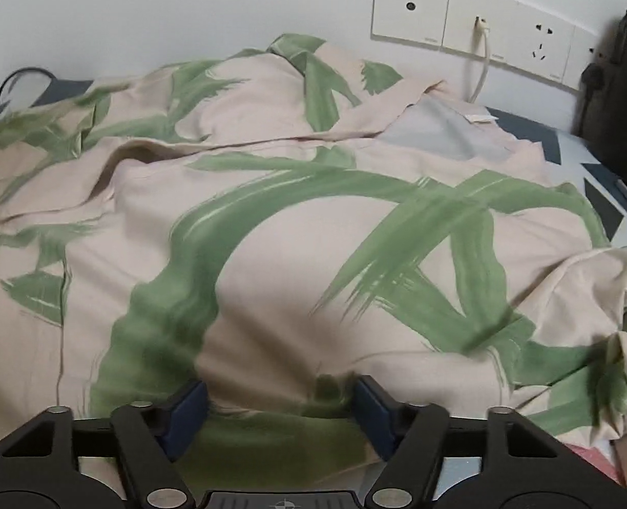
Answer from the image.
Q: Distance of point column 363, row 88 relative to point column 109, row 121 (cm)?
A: 25.7 cm
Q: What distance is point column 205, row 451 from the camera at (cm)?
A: 12.1 cm
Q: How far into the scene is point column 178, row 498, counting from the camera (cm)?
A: 5.2 cm
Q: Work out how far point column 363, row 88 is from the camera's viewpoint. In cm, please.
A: 36.0 cm
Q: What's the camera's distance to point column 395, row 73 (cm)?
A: 40.8 cm
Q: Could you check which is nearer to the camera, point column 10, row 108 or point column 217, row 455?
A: Point column 217, row 455
